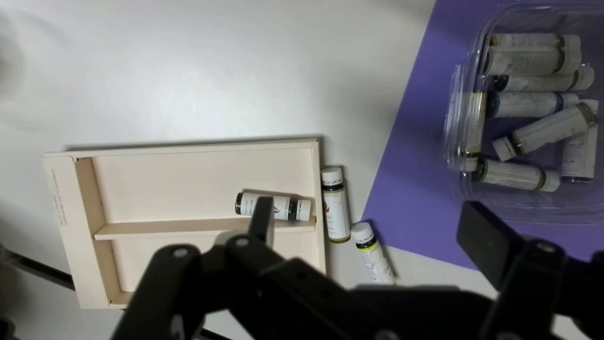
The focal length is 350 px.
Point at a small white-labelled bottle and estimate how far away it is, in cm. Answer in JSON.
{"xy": [577, 169], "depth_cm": 31.7}
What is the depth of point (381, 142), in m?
0.359
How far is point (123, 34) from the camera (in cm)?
34.7
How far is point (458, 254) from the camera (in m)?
0.382
